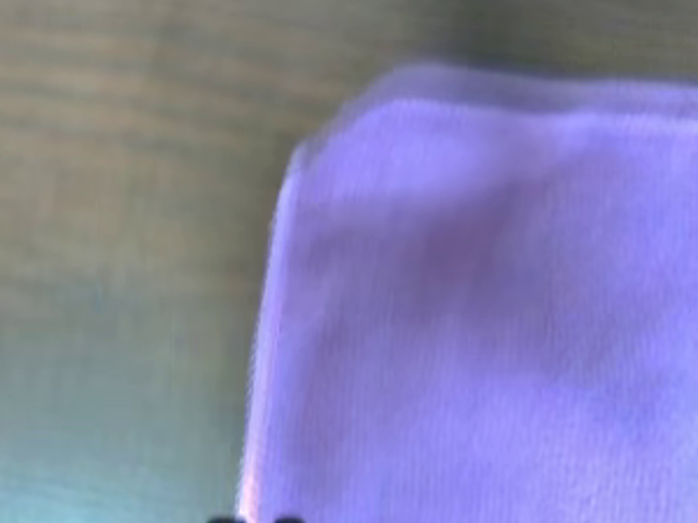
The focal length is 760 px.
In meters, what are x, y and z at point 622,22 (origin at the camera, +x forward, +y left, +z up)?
(0.216, -0.072, 0.064)

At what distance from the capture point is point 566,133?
20.6cm

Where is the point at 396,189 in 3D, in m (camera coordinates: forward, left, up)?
(0.199, -0.011, 0.018)

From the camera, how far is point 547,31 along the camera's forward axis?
0.213 metres

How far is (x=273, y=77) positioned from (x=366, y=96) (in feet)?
0.083

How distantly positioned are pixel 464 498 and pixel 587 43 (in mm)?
124

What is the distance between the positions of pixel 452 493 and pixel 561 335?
48mm

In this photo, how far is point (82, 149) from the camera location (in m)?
0.194

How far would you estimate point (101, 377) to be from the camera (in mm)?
184

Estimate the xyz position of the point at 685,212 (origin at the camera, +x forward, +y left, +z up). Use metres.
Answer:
(0.205, -0.085, 0.012)

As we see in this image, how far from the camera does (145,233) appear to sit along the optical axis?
19.2 cm

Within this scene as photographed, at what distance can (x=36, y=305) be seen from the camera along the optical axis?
18.5cm

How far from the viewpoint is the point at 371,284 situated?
0.638ft

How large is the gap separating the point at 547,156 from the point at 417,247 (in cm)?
4.2

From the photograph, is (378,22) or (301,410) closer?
(301,410)

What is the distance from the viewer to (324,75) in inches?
8.04

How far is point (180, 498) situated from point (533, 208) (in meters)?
0.116

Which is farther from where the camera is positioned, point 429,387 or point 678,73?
point 678,73

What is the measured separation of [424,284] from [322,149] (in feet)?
0.144

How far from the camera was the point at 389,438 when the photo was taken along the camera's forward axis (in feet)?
0.617

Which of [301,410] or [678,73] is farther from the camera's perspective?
[678,73]
